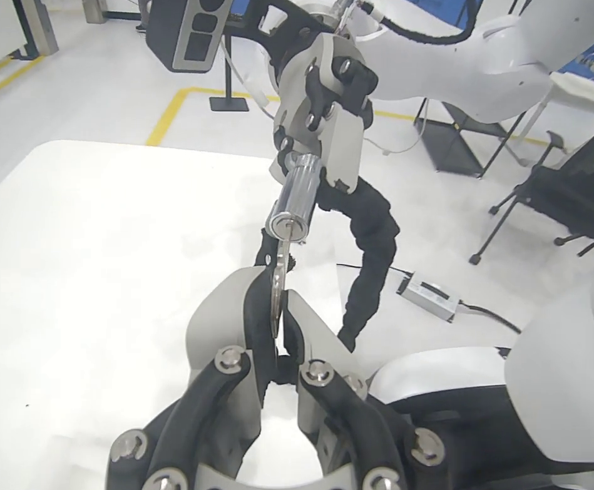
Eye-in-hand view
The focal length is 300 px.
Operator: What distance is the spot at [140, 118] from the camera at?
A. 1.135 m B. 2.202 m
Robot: B. 2.202 m
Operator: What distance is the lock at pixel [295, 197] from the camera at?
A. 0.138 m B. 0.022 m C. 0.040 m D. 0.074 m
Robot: A. 0.138 m
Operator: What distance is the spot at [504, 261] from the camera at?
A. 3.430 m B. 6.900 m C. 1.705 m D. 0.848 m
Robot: C. 1.705 m
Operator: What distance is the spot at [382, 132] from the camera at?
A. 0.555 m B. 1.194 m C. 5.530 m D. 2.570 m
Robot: D. 2.570 m
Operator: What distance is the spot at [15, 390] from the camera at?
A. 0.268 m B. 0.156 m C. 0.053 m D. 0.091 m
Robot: A. 0.268 m
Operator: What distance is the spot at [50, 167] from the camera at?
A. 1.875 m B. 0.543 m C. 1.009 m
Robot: B. 0.543 m
